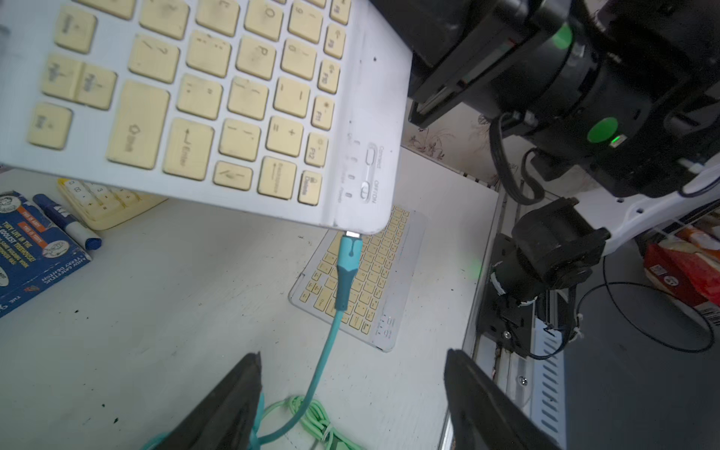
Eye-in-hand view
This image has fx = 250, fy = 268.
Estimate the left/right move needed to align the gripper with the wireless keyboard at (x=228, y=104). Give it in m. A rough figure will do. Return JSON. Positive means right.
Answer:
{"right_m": -0.05}
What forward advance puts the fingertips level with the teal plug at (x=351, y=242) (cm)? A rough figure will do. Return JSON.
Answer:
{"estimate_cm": 4}
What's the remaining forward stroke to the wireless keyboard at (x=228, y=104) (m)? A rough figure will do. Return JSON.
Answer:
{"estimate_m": 0.05}
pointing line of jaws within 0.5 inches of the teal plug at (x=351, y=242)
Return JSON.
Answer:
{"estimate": false}
